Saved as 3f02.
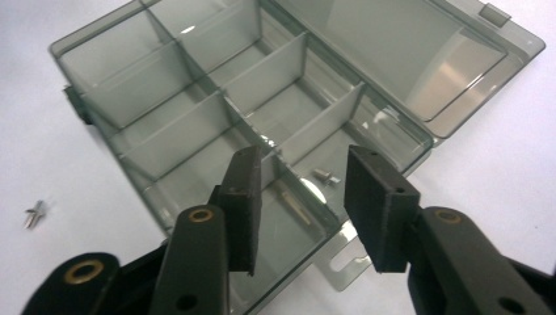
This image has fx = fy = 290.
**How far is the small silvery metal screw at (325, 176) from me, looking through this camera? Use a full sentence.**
The distance between the lens and the small silvery metal screw at (325, 176) is 0.179 metres.

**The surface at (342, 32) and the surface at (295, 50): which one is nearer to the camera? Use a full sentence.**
When the surface at (342, 32) and the surface at (295, 50) are compared by distance to the camera, the closer is the surface at (295, 50).

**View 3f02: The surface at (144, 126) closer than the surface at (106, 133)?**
No

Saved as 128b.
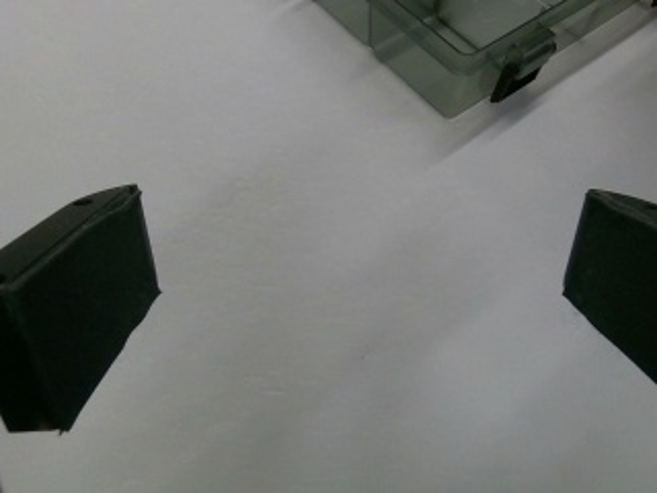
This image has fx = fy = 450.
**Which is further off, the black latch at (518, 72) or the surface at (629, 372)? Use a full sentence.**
Of the black latch at (518, 72) and the surface at (629, 372), the more distant from the viewpoint is the black latch at (518, 72).

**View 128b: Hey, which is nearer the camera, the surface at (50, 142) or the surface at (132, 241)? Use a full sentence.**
From the camera's viewpoint, the closer of the surface at (50, 142) and the surface at (132, 241) is the surface at (132, 241).

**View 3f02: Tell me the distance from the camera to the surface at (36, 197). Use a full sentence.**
The surface at (36, 197) sits 0.182 metres from the camera.

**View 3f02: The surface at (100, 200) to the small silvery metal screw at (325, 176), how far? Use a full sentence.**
The small silvery metal screw at (325, 176) lies at a distance from the surface at (100, 200) of about 0.144 metres.

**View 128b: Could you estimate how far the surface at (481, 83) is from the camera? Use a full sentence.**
The camera sees the surface at (481, 83) at a depth of 0.203 metres.

